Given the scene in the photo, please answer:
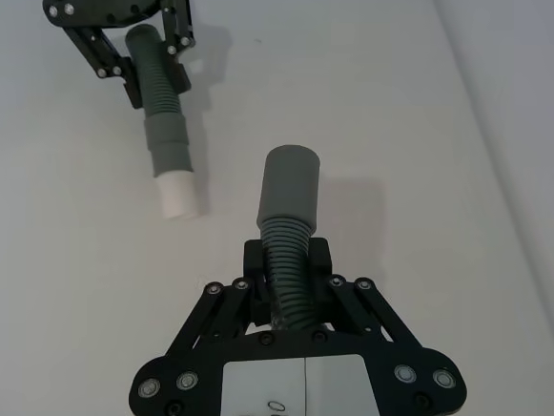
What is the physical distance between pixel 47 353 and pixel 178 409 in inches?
6.08

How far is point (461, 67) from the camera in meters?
0.319

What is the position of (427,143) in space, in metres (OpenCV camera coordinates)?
(0.114, -0.049, 0.285)

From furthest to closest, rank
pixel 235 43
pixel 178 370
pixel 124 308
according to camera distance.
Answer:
pixel 235 43, pixel 124 308, pixel 178 370

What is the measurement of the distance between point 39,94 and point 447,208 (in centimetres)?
31.0

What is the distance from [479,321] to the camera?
0.234 metres

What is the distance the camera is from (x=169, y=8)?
0.669 feet

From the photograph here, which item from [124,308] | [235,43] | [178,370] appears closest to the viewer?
[178,370]

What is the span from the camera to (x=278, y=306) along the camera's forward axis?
154 mm

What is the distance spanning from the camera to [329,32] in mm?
325

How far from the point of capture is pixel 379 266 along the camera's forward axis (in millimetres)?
243

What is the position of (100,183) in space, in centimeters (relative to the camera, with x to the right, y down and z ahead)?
(-11.9, -1.6, 25.1)

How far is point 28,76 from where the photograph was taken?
0.926ft

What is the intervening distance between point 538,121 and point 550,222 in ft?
0.291

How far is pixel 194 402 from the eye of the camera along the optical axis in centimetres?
9.7

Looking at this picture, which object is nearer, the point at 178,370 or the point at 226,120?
the point at 178,370

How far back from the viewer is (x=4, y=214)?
0.238 metres

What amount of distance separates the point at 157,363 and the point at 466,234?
0.224 m

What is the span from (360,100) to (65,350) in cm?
26.5

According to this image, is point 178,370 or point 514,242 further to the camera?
point 514,242

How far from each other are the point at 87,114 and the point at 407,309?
0.260m

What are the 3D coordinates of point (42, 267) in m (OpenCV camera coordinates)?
(-0.144, 0.037, 0.226)
